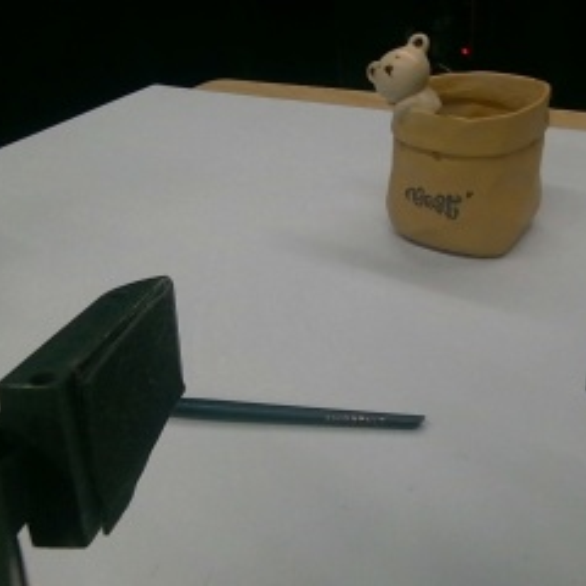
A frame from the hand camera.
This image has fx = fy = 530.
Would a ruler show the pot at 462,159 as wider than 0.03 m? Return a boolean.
true
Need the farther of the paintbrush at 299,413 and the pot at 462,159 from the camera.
the pot
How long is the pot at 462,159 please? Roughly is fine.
0.10 m
